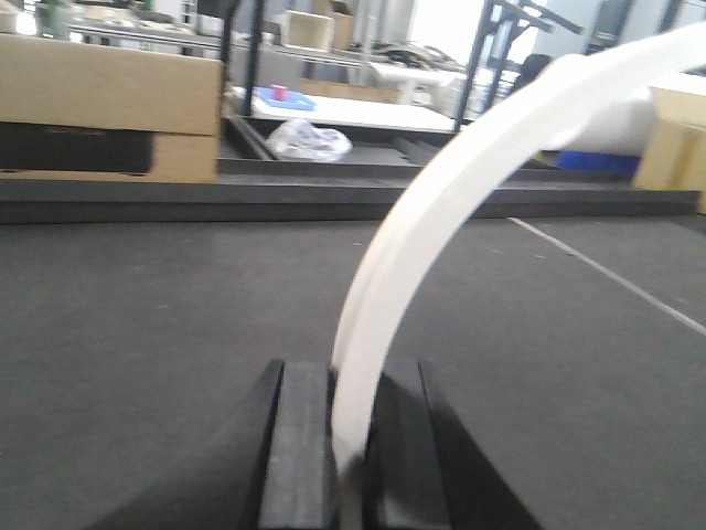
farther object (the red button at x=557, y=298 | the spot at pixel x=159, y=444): No red button in this image
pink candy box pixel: No pink candy box in view
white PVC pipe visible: YES
